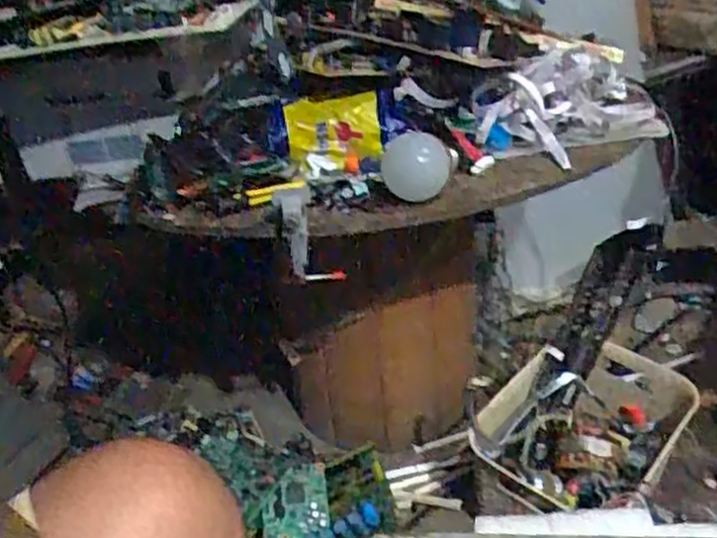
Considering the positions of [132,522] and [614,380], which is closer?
[132,522]

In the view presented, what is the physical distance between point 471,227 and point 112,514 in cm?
97.1

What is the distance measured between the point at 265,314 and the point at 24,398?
0.583 meters

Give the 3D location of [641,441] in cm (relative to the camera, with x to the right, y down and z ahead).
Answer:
(37.3, 22.8, 98.3)

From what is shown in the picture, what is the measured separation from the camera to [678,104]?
1.671m

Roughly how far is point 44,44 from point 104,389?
776mm

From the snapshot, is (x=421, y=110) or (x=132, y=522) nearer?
(x=132, y=522)

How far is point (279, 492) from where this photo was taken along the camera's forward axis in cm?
93.5

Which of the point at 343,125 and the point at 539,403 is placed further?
the point at 539,403

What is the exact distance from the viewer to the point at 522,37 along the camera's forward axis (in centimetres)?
85.9

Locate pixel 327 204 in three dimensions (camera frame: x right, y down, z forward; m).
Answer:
(-0.029, -0.061, 0.700)

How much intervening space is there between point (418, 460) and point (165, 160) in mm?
553

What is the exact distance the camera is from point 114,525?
0.405m

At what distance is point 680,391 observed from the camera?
0.980 metres

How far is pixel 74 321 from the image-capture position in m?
1.269

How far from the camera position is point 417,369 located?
1012mm

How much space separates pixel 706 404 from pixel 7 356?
1.162m

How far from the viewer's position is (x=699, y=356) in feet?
4.042

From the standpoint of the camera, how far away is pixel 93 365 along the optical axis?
1.313m

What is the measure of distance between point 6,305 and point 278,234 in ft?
2.548

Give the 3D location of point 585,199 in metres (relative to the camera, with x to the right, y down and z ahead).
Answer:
(0.381, -0.117, 1.248)

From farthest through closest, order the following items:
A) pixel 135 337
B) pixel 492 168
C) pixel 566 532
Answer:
pixel 135 337
pixel 492 168
pixel 566 532

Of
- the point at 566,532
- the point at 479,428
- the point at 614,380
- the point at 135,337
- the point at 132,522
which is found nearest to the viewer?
the point at 132,522
